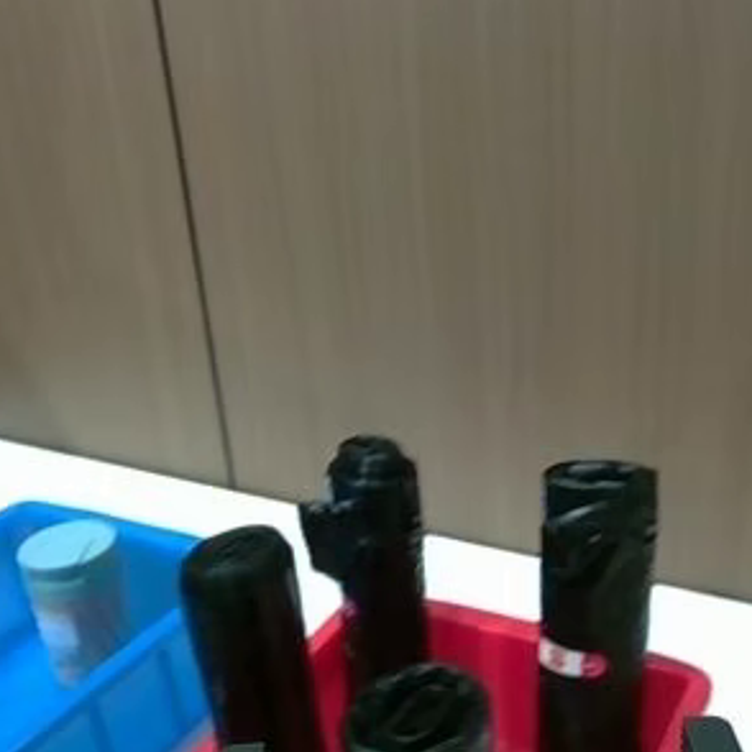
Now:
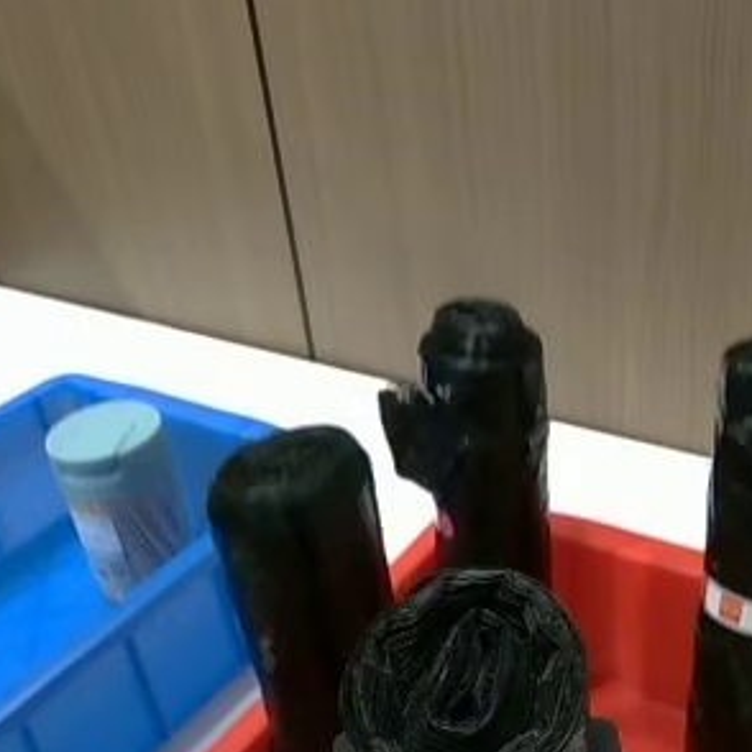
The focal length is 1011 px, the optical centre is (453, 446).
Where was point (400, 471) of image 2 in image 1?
[314, 564]
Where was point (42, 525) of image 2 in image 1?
[1, 630]
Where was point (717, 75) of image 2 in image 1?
[554, 266]
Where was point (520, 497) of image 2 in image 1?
[404, 583]
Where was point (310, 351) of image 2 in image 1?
[230, 482]
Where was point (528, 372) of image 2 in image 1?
[407, 488]
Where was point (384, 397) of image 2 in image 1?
[302, 507]
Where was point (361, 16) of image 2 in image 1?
[279, 212]
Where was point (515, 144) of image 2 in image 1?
[403, 313]
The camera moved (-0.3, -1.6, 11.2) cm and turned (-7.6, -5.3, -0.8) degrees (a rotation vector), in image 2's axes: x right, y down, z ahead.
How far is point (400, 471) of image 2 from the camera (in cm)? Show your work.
Match in image 1: (314, 564)
Lens distortion: small
Without the rotation = (314, 564) rotated by (7.6, 5.3, 0.8) degrees = (408, 428)
Shift in y = 428 - 471 = -43 px
Pixels from centre = 428 - 446 = -18 px
Depth = (focal length × move down - pixels from centre × move ahead) / shift = (1011 × (-1.6) - (-18) × 11.2) / (-43) = (-1617.6 - (-201.6)) / (-43) = -1416 / (-43) = 32.9 cm
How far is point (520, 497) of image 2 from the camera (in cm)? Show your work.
Match in image 1: (404, 583)
Lens distortion: small
Without the rotation = (404, 583) rotated by (7.6, 5.3, 0.8) degrees = (497, 448)
Shift in y = 448 - 497 = -49 px
Pixels from centre = 448 - 446 = 2 px
Depth = (focal length × move down - pixels from centre × move ahead) / shift = (1011 × (-1.6) - 2 × 11.2) / (-49) = (-1617.6 - 22.4) / (-49) = -1640 / (-49) = 33.5 cm
